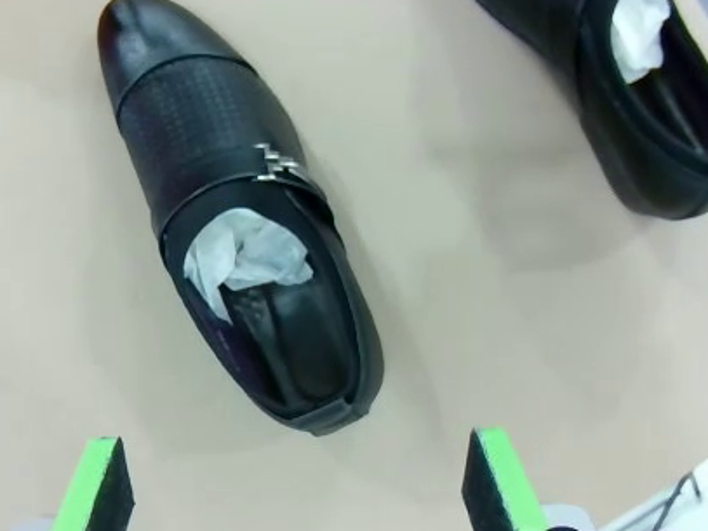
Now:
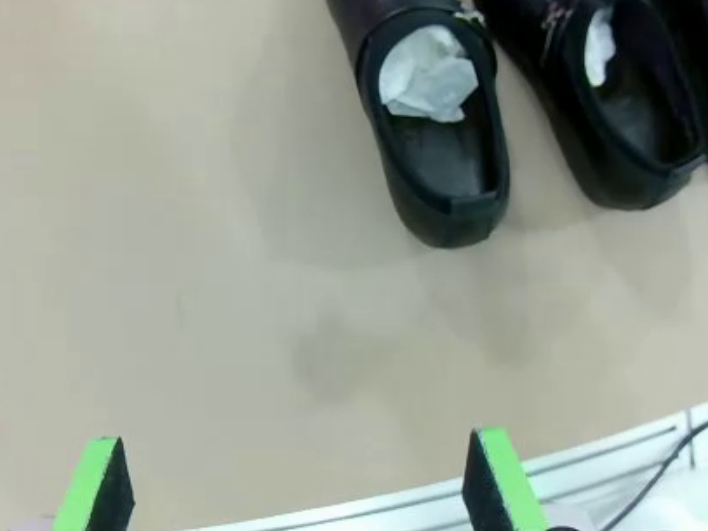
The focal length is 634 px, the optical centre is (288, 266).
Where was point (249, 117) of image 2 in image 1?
[101, 311]
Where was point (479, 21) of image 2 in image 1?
[293, 173]
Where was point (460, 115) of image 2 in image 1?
[307, 273]
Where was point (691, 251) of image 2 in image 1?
[635, 320]
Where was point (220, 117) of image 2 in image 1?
[73, 317]
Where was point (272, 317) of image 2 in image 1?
[183, 510]
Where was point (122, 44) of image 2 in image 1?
out of view
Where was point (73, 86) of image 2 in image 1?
out of view
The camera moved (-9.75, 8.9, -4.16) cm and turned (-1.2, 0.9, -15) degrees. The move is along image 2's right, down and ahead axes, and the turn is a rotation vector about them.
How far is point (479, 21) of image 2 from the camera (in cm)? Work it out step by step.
Same point in image 1: (293, 173)
Lens distortion: too large to triangulate
Estimated depth ≈ 32.7 cm
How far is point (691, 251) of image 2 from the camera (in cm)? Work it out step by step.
Same point in image 1: (635, 320)
Lens distortion: too large to triangulate
Estimated depth ≈ 39.0 cm
